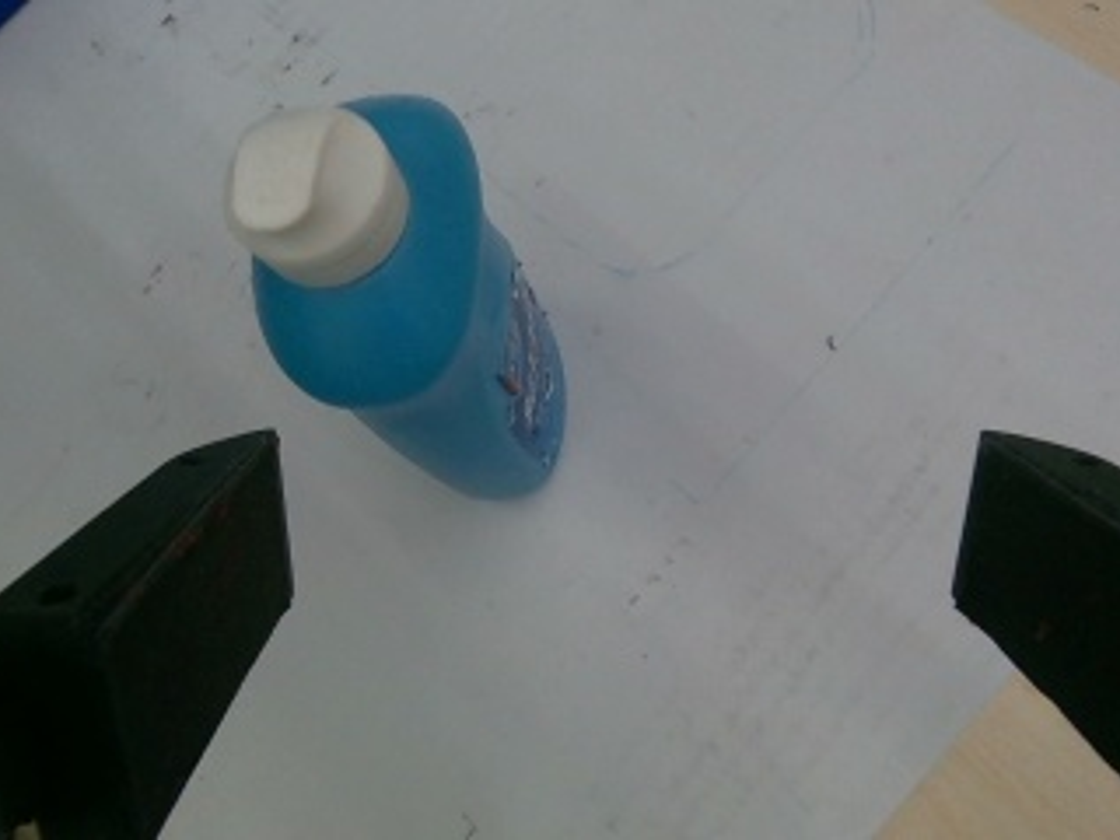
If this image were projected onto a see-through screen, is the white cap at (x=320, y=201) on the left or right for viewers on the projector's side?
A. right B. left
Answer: B
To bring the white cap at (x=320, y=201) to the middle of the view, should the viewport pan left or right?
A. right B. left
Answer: B
